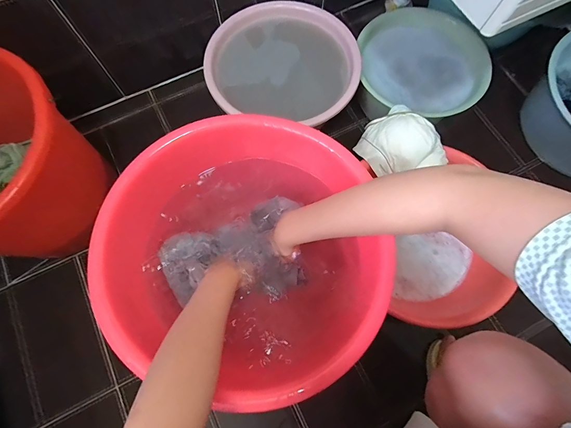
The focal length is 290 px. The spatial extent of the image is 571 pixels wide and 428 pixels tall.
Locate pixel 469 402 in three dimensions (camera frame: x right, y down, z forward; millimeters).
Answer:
(172, 176, 272)

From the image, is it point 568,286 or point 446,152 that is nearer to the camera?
point 568,286

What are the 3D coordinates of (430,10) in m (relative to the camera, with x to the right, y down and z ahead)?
(0.354, -0.497, 0.712)

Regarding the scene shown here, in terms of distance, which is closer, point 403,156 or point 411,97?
point 403,156

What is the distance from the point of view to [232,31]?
678 millimetres

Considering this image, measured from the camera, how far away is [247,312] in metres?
0.400

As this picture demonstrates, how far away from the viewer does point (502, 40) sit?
77.1 centimetres

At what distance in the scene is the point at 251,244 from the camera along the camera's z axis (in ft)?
1.366

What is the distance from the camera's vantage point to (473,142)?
2.554 feet

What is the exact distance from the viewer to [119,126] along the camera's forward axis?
79.6cm

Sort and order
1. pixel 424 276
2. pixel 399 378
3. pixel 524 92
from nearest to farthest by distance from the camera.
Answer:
pixel 424 276, pixel 399 378, pixel 524 92

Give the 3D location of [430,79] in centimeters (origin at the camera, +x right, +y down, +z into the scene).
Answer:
(35.1, -32.6, 70.7)

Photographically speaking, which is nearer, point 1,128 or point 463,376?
point 463,376

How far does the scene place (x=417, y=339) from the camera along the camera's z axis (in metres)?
0.775

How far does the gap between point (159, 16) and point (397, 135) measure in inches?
23.63

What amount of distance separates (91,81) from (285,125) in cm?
61.4

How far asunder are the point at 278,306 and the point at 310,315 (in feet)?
0.151

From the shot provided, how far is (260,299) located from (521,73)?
3.052ft

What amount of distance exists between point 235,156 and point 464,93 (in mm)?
579

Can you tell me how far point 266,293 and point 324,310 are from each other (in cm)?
8.5

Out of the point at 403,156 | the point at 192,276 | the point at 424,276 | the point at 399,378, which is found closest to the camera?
the point at 192,276

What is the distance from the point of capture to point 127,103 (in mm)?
787

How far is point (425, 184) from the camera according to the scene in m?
0.270
